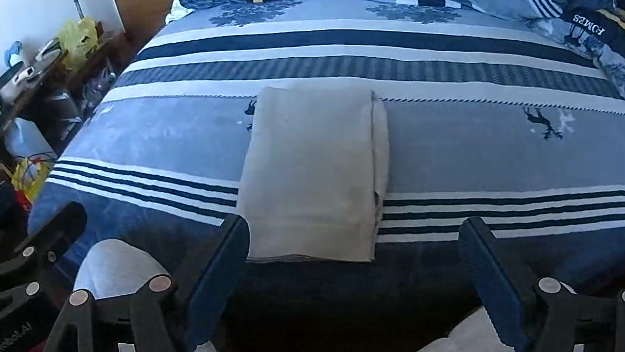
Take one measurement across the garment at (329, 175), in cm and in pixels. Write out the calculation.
Real span ~ 23.2 cm
Edges: (243, 169), (387, 180)
Span in pixels = sqrt((387 - 243)**2 + (180 - 169)**2) = 144 px
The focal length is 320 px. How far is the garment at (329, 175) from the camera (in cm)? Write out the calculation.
Depth = focal length * real span / span in pixels = 320 * 23.2 / 144 = 51.6 cm
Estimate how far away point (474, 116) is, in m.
0.62
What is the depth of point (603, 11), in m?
0.76
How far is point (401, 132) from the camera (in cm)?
58.9
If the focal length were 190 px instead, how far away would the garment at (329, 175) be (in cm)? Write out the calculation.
Depth = focal length * real span / span in pixels = 190 * 23.2 / 144 = 30.6 cm
